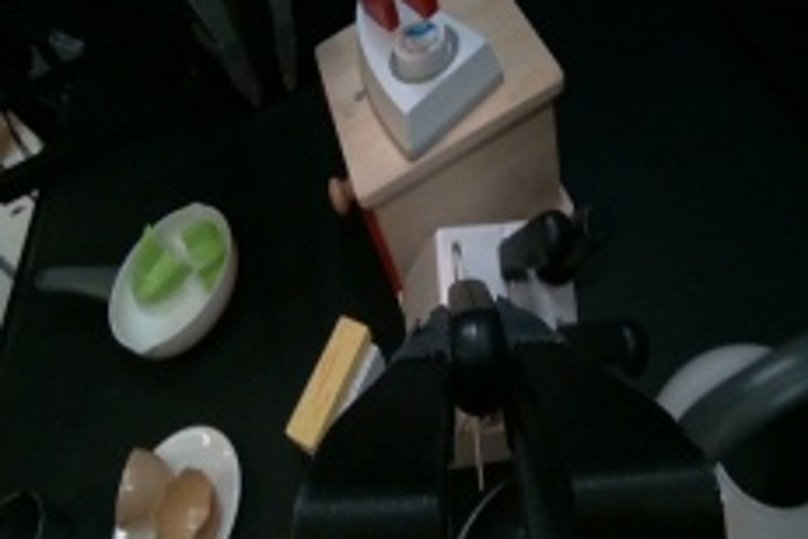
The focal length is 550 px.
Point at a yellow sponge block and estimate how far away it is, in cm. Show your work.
Pixel: (351, 344)
Endpoints: (311, 375), (346, 392)
Span in the image = √((346 − 311)² + (392 − 375)²) = 39 px
True span ≈ 2.9 cm
Depth = focal length × true span ÷ span in the image = 550 × 2.9 ÷ 39 = 40.9 cm
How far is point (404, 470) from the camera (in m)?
0.080
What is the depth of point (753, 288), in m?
0.372
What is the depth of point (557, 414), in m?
0.091
